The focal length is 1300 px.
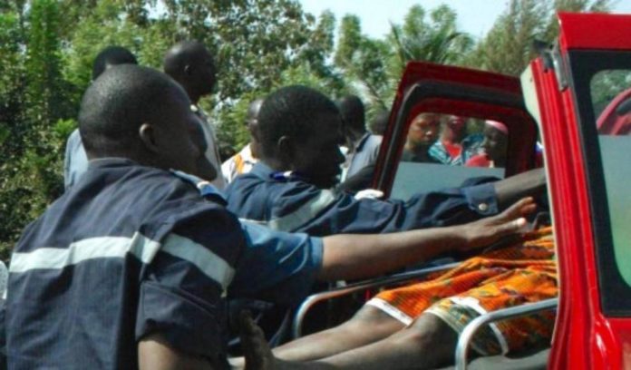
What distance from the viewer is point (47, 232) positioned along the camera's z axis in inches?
103

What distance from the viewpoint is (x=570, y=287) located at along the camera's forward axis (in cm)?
277

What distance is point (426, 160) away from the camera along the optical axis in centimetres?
482

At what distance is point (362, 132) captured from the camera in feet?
30.3

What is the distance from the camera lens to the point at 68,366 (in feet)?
8.30

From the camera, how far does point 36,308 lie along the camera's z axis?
8.47 ft

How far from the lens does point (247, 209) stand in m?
4.18

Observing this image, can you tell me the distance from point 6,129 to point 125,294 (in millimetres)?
8023

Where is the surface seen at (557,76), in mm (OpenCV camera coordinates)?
(549, -246, 2947)

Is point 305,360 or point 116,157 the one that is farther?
point 305,360

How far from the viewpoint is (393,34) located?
79.1 feet

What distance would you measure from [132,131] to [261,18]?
2440cm

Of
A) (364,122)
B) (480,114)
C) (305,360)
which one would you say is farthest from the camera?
(364,122)

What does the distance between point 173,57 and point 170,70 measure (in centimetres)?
7

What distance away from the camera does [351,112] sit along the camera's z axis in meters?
9.26

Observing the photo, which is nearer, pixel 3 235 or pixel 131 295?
pixel 131 295

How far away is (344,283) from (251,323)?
1.43m

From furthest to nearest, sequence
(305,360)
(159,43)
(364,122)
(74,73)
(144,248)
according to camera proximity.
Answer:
(159,43)
(74,73)
(364,122)
(305,360)
(144,248)

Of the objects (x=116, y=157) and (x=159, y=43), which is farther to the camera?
(x=159, y=43)

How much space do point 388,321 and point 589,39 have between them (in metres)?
1.20

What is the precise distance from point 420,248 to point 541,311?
0.47 metres

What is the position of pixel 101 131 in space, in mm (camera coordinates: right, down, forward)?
(-447, -111, 2707)

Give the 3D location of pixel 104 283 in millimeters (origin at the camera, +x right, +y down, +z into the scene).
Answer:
(-402, 188, 2475)
